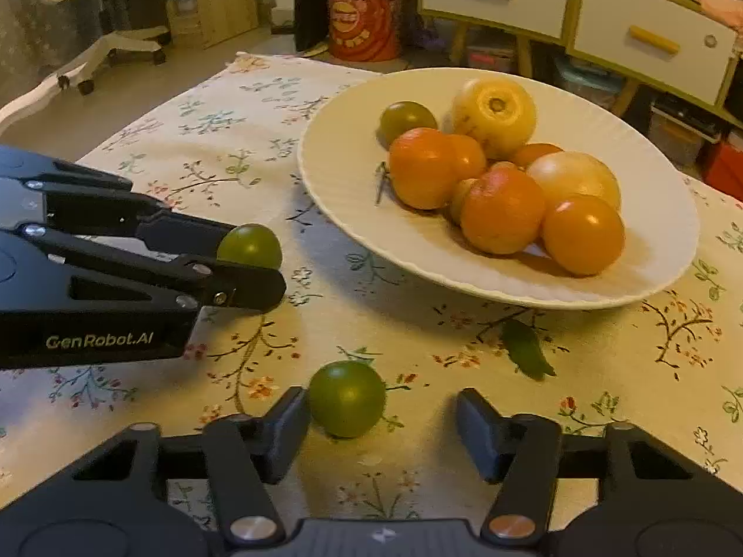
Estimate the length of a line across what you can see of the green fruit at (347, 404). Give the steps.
Physical size ≈ 2.7 cm
Edges: (347, 360), (347, 437)
Size in pixels = 437 - 360 = 77 px
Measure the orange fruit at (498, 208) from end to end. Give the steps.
Physical size ≈ 3.4 cm
Edges: (473, 183), (531, 241)
Size in pixels = √((531 - 473)² + (241 - 183)²) = 82 px
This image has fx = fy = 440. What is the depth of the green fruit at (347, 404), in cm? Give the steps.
Distance from the camera = focal length · physical size / size in pixels = 440 · 2.7 / 77 = 15.4 cm
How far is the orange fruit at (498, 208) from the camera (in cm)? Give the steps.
Distance from the camera = focal length · physical size / size in pixels = 440 · 3.4 / 82 = 18.2 cm
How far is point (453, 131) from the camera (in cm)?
23.8
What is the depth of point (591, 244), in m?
0.153
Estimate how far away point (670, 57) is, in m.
0.688
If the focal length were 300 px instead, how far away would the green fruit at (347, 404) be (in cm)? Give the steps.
Distance from the camera = focal length · physical size / size in pixels = 300 · 2.7 / 77 = 10.5 cm
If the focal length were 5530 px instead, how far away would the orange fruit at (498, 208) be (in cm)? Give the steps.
Distance from the camera = focal length · physical size / size in pixels = 5530 · 3.4 / 82 = 229.3 cm
